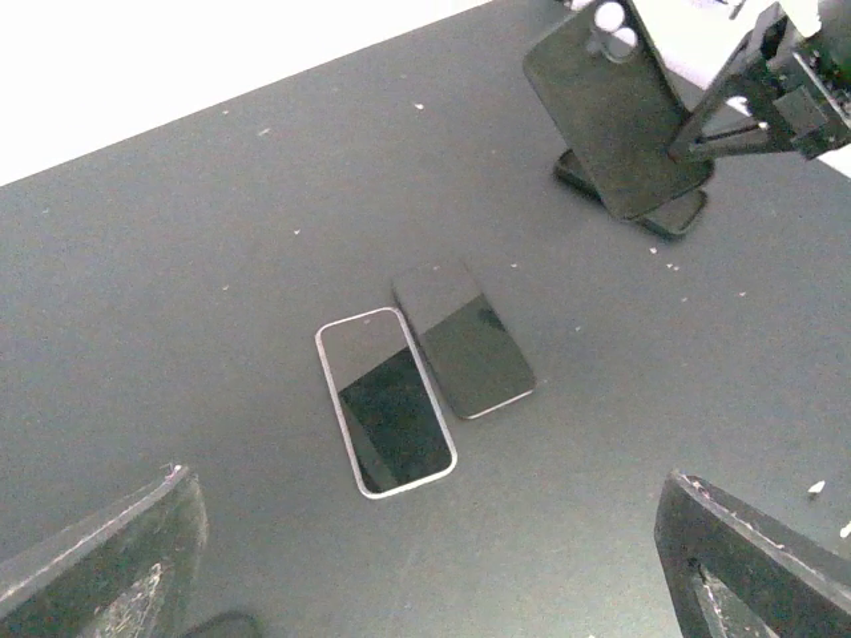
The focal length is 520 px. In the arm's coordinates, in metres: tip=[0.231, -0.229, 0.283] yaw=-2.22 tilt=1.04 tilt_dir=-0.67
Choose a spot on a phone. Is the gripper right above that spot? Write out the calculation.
Phone: at (396, 439)
Where the gripper would land: (413, 622)
Error right in the picture ≈ -0.015 m
Error up in the picture ≈ 0.118 m
Picture right, in the arm's axes = (cos(yaw), sin(yaw)) = (cos(-2.22), sin(-2.22)) = (-0.605, -0.797)
Picture up, in the arm's axes = (-sin(yaw), cos(yaw)) = (0.797, -0.605)
Move = error right × picture right + error up × picture up = -0.015 × (-0.605, -0.797) + 0.118 × (0.797, -0.605) = (0.103, -0.059) m
Target = tip + move = (0.231, -0.229) + (0.103, -0.059) = (0.334, -0.288) m
Distance to move = √(0.103² + (-0.059)²) = 0.119 m
Lined up (within 0.02 m)? 0.119 ≥ 0.02, so no
